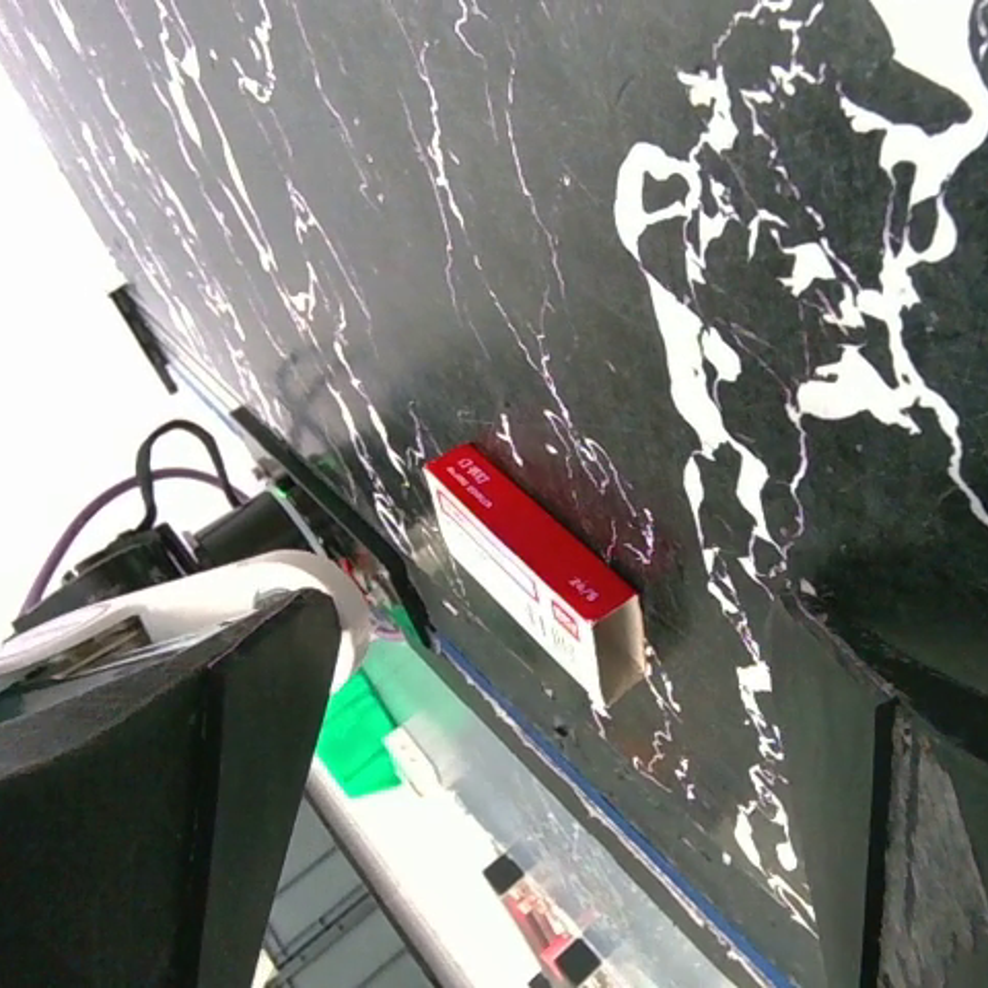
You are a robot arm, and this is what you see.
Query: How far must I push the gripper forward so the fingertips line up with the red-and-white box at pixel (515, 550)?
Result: approximately 4.5 cm
